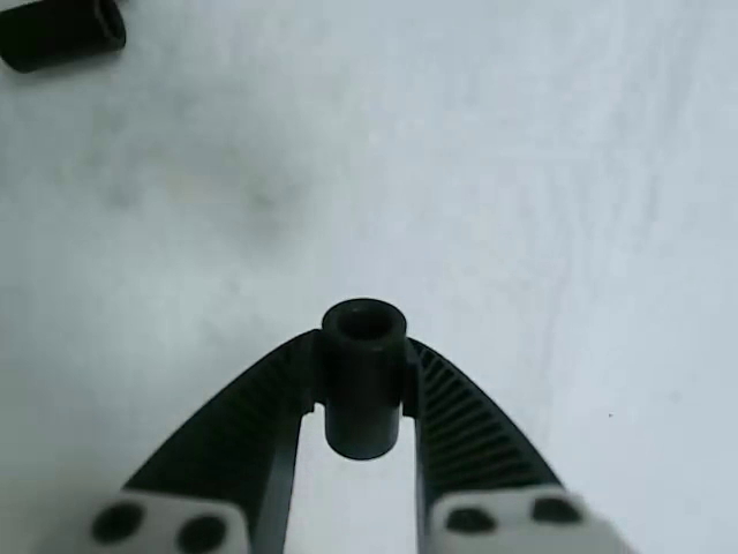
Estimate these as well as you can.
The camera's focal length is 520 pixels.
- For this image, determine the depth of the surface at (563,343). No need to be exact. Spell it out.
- Nineteen centimetres
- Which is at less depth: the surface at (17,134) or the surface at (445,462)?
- The surface at (445,462)
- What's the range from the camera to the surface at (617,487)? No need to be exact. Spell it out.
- Twenty-one centimetres
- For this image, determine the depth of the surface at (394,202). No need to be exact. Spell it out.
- Eighteen centimetres
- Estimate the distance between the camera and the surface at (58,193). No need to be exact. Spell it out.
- Eighteen centimetres
